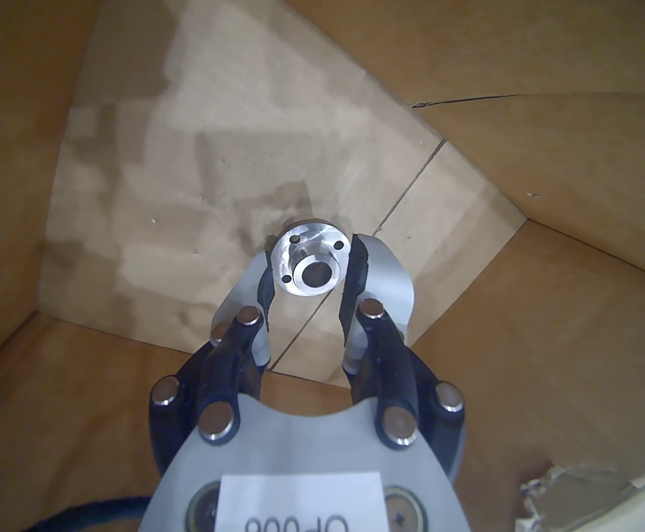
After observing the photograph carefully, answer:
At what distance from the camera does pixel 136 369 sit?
156 mm

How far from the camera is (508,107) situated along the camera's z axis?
0.255 ft

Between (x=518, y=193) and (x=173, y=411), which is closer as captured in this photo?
(x=173, y=411)

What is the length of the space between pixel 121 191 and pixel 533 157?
7.82 inches

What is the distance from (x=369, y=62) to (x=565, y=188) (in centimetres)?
10.8

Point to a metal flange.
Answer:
(309,262)

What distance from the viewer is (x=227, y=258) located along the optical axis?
15.4cm

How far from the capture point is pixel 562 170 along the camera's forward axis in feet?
0.295

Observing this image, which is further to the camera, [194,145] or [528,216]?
[528,216]

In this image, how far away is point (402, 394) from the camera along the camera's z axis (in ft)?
0.208

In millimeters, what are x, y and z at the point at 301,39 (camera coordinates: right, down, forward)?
(-5, -102, 107)

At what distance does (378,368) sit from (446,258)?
5.83 inches

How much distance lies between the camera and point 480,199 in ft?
0.545

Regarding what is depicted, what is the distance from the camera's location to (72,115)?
0.340 feet

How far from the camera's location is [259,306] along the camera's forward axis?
0.094m

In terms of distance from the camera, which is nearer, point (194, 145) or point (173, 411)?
point (173, 411)

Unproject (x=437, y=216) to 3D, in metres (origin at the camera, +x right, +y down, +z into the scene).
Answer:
(0.088, -0.030, 0.168)

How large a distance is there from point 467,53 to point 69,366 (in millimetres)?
237
